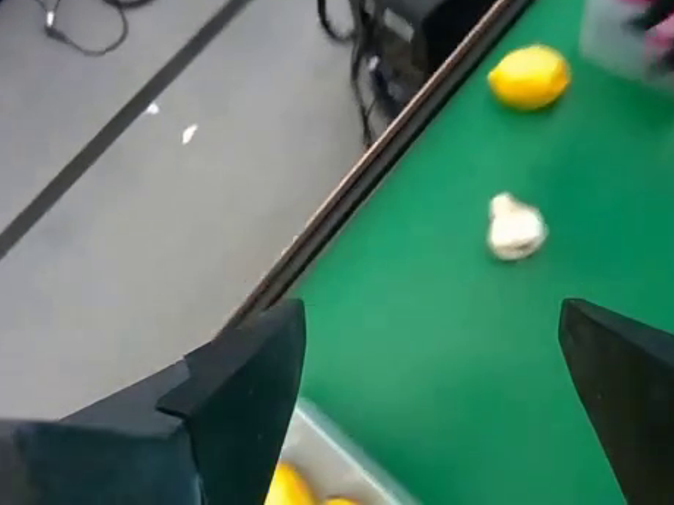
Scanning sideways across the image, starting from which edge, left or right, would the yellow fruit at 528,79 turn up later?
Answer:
Left
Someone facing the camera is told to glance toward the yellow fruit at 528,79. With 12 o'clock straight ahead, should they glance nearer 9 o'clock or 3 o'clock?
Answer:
9 o'clock
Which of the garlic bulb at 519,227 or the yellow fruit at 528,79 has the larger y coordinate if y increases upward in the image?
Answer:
The yellow fruit
